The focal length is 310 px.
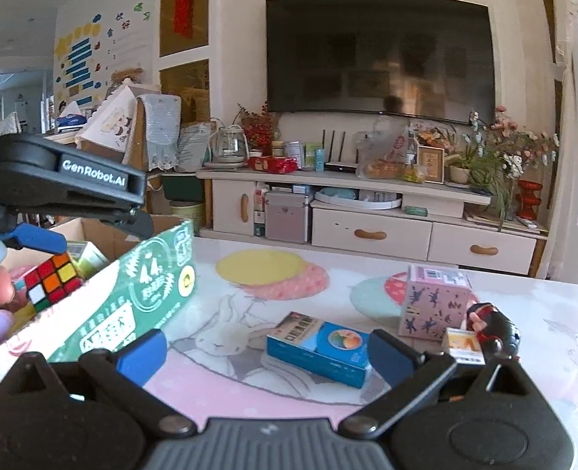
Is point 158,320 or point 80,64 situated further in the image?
point 80,64

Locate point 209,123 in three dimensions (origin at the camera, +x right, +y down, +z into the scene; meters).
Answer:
(-0.415, -0.605, 1.570)

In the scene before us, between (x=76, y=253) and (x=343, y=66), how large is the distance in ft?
4.515

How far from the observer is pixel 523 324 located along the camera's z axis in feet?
0.971

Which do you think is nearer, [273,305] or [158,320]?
[158,320]

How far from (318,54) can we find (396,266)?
4.012 feet

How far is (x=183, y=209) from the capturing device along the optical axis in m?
1.512

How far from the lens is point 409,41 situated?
1146mm

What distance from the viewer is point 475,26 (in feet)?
3.313

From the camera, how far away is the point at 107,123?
3.957 feet

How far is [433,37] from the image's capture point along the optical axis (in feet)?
3.616

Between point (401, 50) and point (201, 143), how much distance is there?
110.0 centimetres

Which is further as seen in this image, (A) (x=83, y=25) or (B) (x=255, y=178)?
(A) (x=83, y=25)

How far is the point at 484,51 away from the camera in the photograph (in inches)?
40.96

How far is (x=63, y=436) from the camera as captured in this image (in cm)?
3.9

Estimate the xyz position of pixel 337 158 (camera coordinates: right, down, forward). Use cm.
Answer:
(23.4, -36.7, 146.4)

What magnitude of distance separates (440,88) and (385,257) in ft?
2.640

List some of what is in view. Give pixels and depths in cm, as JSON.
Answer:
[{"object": "blue box", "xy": [318, 345], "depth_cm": 25.1}, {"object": "white TV cabinet", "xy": [371, 233], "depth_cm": 122.6}, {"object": "small yellow box", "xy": [464, 345], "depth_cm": 22.7}, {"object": "cartoon rabbit mat", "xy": [224, 334], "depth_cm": 29.4}, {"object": "black figurine", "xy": [493, 330], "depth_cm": 23.0}, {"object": "pink patterned box", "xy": [434, 300], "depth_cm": 26.8}]
